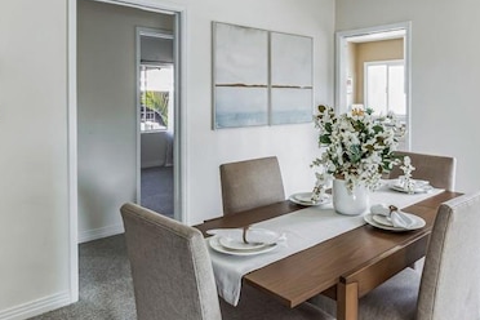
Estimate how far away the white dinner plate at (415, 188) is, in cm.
249.8
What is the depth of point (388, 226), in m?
1.843
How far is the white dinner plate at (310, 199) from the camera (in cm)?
228.3
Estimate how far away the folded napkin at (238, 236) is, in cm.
165.3
